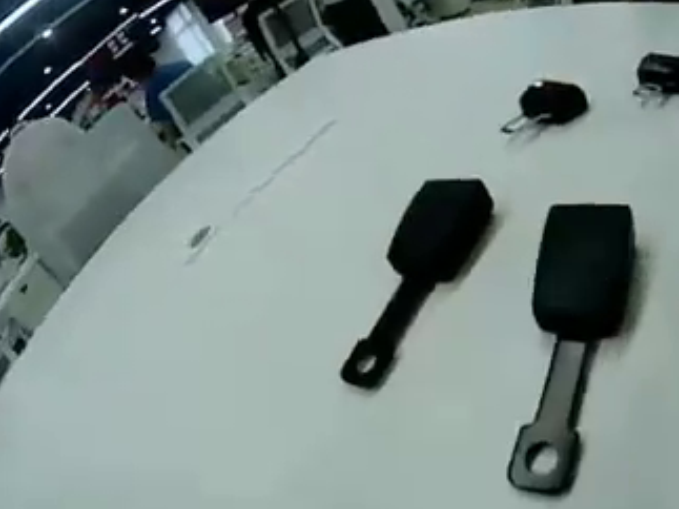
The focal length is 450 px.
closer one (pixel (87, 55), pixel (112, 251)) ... Pixel (112, 251)
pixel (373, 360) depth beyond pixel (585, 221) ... 0.05 metres
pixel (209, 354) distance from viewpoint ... 0.34 metres
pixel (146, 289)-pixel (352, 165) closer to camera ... Pixel (352, 165)
